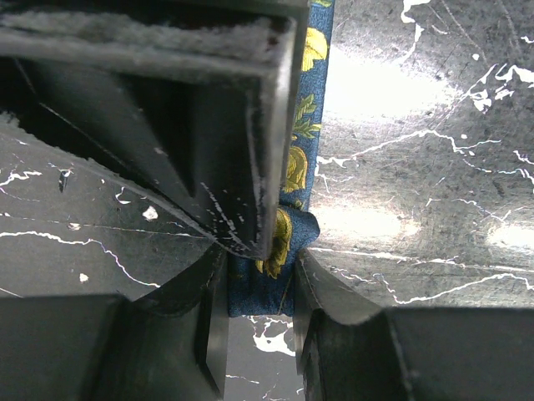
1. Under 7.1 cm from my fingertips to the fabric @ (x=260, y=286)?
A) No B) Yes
B
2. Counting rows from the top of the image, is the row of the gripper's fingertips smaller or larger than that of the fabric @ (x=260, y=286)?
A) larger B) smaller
B
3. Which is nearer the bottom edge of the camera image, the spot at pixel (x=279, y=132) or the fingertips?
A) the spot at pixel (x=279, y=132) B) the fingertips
B
